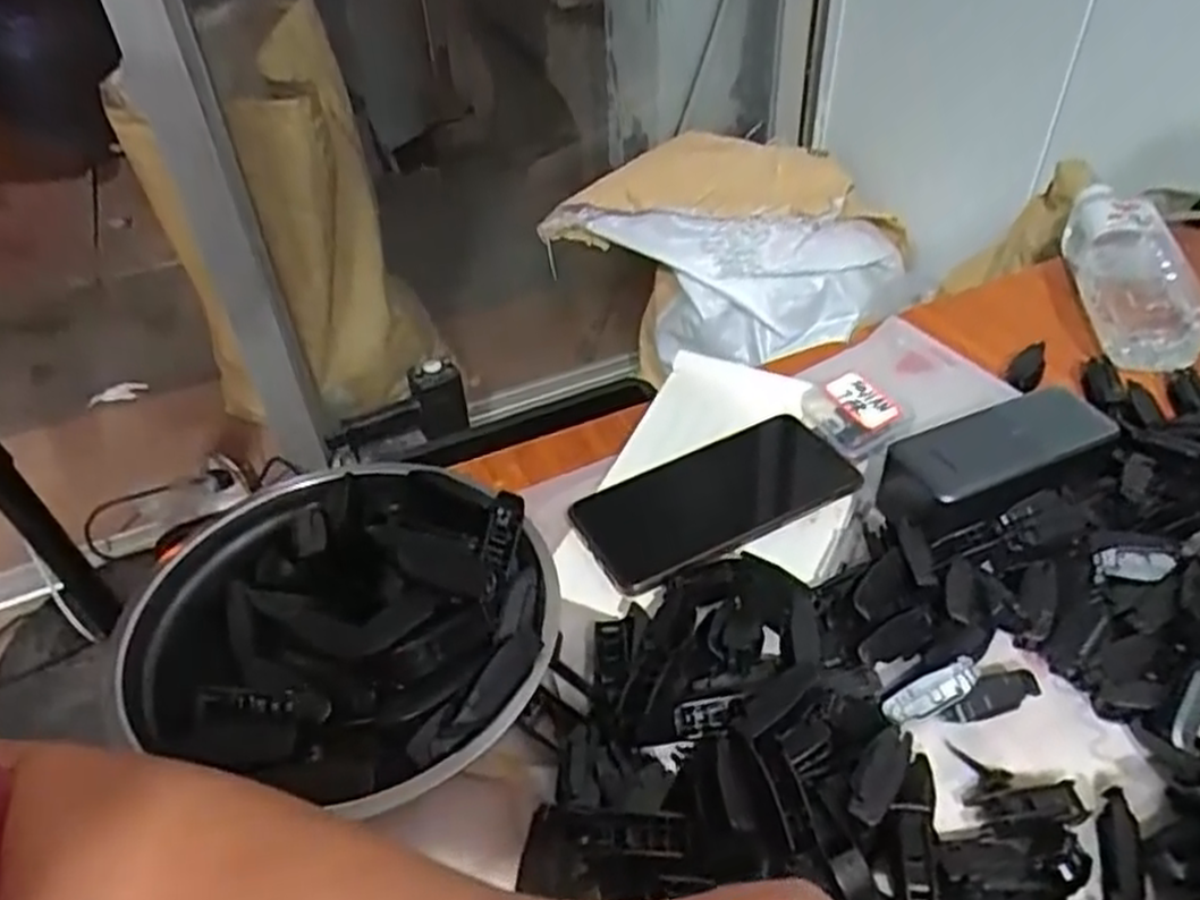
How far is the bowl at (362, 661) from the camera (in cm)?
43.2
